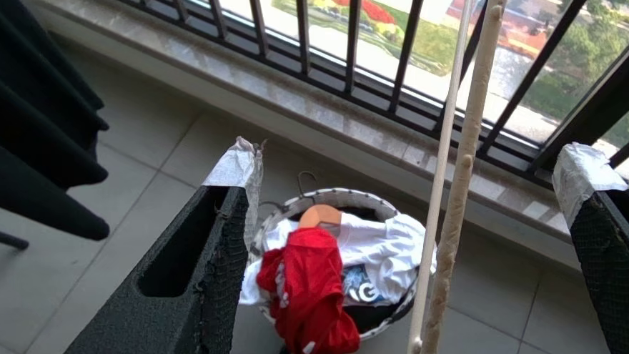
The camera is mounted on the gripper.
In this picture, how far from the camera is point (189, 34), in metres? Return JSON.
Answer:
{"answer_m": 1.36}
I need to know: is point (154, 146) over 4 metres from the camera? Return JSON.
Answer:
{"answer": false}
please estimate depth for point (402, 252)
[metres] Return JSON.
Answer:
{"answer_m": 1.00}
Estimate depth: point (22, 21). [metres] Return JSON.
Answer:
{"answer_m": 0.79}
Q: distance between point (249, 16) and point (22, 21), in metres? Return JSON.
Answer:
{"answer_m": 0.56}
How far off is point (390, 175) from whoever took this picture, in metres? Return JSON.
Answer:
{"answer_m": 1.29}
